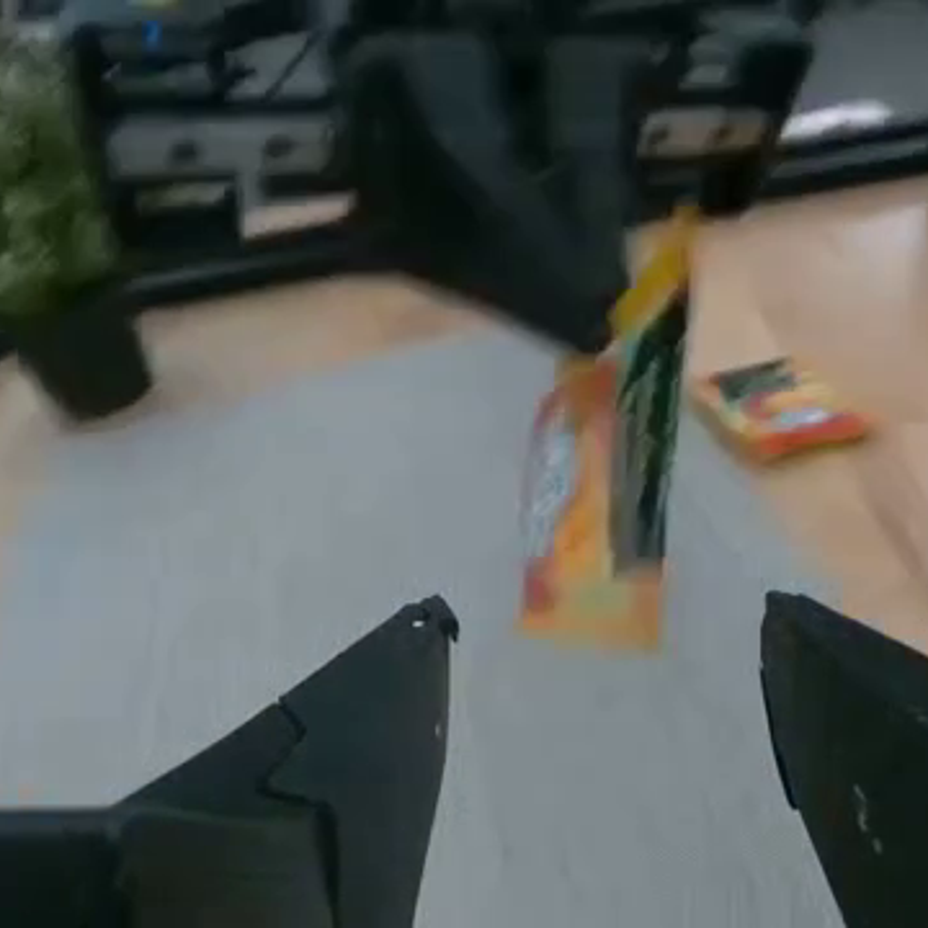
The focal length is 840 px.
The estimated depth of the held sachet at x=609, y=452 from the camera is six inches.
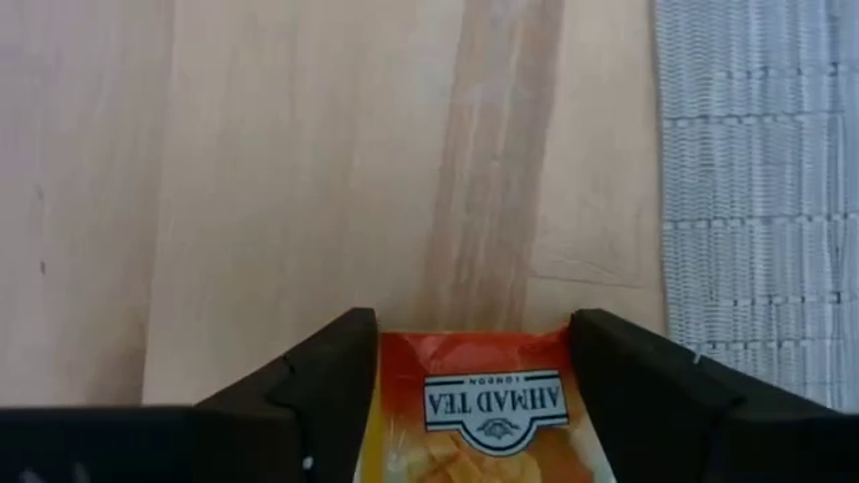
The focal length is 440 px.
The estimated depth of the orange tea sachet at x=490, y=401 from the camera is four inches.
